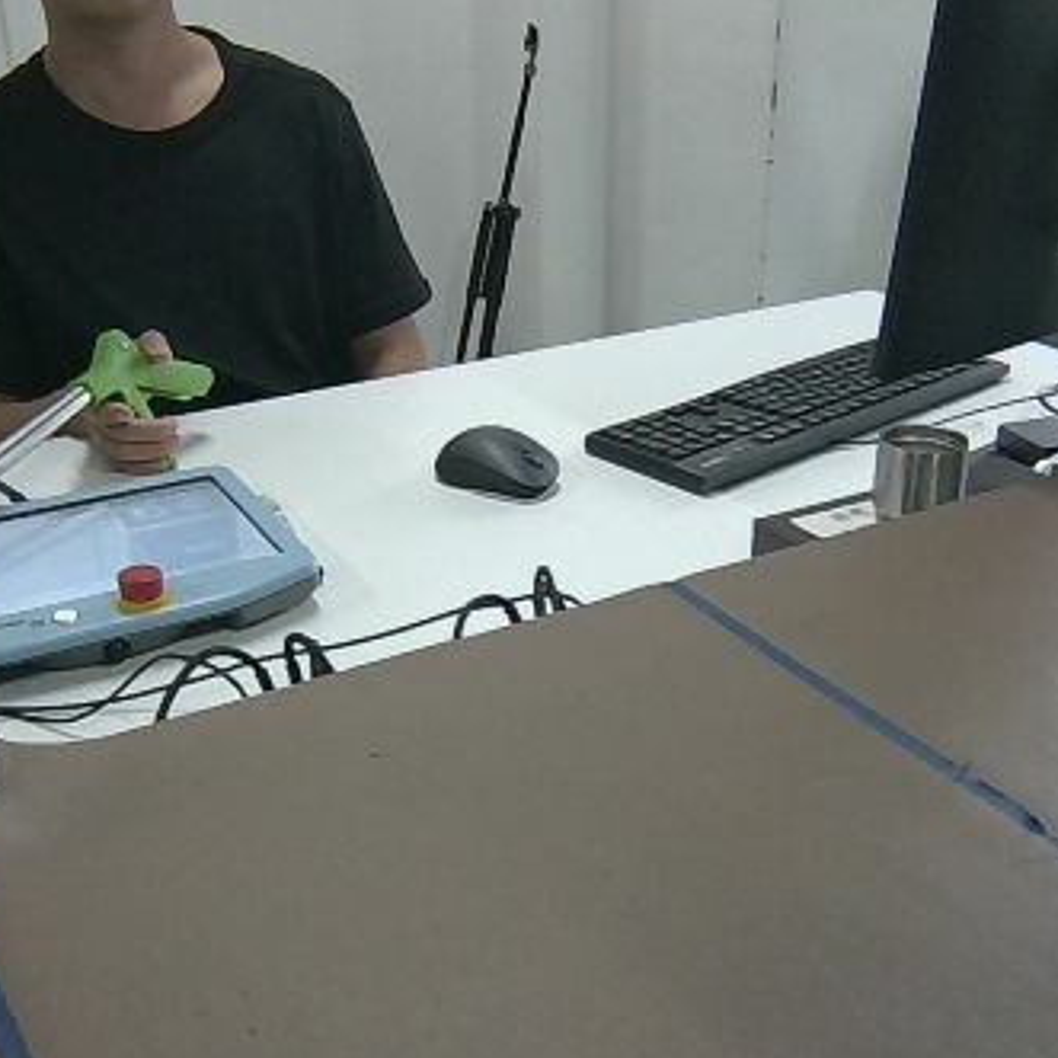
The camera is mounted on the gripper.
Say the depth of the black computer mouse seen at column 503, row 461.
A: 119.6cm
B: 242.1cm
A
